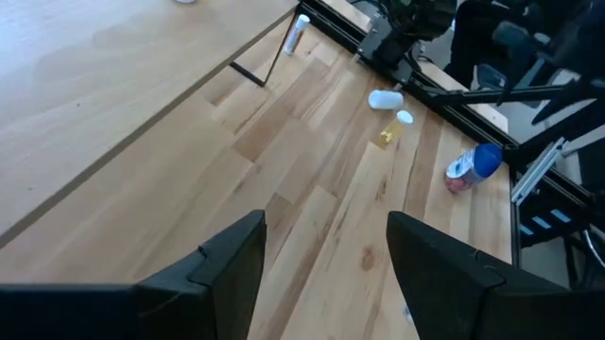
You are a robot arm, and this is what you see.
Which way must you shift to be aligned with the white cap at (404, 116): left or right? right
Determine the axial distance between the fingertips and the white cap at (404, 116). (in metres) 0.409
